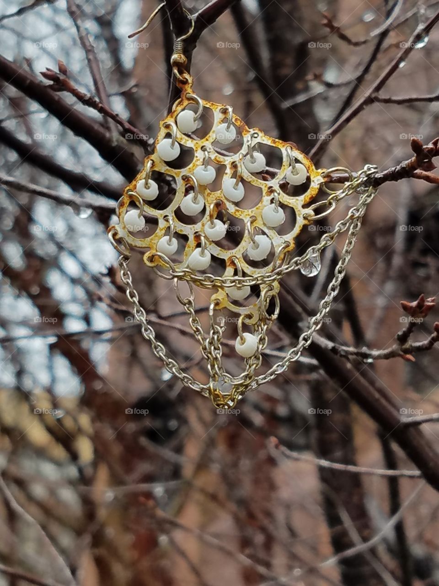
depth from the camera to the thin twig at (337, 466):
0.202 m
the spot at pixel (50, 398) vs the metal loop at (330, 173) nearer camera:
the metal loop at (330, 173)
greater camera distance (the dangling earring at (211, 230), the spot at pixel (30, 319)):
the spot at pixel (30, 319)
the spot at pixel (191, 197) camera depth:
0.149 m
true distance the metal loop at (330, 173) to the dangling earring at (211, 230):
0.024 m
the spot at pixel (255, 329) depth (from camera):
0.158 m
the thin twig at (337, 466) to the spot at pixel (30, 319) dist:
0.112 m
